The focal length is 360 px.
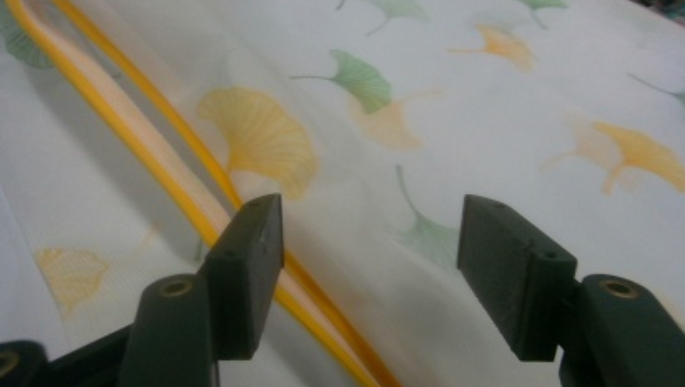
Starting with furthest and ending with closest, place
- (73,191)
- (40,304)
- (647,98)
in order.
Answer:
(647,98)
(73,191)
(40,304)

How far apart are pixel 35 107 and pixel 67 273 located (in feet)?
0.313

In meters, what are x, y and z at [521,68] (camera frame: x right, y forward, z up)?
(0.119, 0.240, 0.083)

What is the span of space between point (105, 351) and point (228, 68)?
0.543ft

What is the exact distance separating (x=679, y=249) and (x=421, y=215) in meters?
0.126

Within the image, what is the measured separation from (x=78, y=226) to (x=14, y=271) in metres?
0.025

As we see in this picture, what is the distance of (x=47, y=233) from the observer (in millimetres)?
140

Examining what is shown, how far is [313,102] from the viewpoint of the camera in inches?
7.82

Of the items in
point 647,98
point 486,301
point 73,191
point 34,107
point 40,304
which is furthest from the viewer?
point 647,98

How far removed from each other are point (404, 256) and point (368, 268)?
0.017 meters

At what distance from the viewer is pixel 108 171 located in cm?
15.8

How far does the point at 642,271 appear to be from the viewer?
0.538 ft

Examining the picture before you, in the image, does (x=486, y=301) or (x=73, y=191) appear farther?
(x=73, y=191)

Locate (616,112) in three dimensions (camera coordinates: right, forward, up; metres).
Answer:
(0.171, 0.226, 0.051)

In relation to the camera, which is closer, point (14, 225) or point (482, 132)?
point (14, 225)

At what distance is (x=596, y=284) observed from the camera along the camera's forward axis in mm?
67

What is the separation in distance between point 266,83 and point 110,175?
3.55 inches

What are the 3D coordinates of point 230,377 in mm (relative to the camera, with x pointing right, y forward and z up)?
(-37, 120, -62)

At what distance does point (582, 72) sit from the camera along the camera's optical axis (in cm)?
24.6

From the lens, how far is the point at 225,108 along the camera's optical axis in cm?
18.3

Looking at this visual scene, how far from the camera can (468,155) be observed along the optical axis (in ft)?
0.626

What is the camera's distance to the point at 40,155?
159mm
